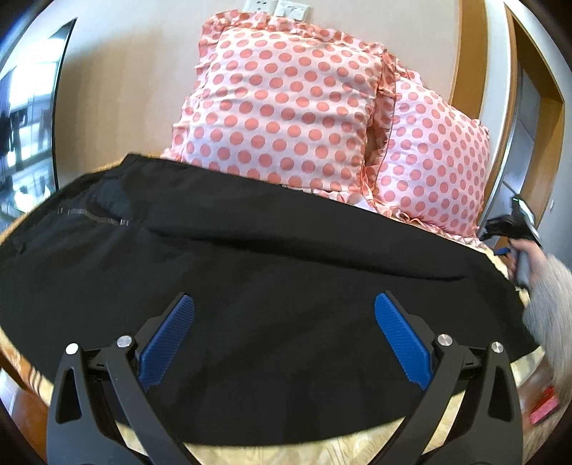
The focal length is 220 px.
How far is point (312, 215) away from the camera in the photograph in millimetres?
307

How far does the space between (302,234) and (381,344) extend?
150 mm

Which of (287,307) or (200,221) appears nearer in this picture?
(287,307)

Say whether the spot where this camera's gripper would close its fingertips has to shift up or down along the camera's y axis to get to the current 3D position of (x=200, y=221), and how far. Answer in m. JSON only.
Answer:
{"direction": "up", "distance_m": 0.048}

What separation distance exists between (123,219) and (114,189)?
3.49 inches

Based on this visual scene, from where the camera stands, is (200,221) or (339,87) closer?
(200,221)

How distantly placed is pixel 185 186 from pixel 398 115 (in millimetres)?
514

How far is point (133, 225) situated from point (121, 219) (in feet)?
0.098

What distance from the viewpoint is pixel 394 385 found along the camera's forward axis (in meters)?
0.127

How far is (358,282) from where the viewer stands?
23.1 centimetres

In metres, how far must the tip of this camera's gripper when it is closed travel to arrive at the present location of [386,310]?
0.062

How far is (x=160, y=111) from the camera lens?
18.78 inches

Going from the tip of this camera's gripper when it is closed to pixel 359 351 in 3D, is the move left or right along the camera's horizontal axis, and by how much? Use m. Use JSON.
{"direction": "right", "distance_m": 0.060}

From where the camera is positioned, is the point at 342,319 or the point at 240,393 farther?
the point at 342,319

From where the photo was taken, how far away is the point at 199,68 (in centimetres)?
41.4

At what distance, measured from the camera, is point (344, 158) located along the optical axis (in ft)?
1.451

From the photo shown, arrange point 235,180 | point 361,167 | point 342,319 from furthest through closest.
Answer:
point 361,167
point 235,180
point 342,319

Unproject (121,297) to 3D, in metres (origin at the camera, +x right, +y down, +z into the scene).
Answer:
(-0.131, 0.051, 0.134)

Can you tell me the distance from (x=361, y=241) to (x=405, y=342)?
214 mm

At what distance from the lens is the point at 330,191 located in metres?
0.454

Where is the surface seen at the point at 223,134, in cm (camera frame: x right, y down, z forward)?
(-12.4, -20.1, 39.9)

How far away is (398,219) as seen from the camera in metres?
0.460

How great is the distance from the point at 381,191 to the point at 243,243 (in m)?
0.395

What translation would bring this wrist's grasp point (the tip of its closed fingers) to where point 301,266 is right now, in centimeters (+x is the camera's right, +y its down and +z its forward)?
(1.8, 0.0, 10.2)

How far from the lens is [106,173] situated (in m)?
0.294

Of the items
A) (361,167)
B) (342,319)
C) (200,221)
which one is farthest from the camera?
(361,167)

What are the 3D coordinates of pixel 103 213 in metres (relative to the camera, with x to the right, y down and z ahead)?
(-0.244, -0.028, 0.218)
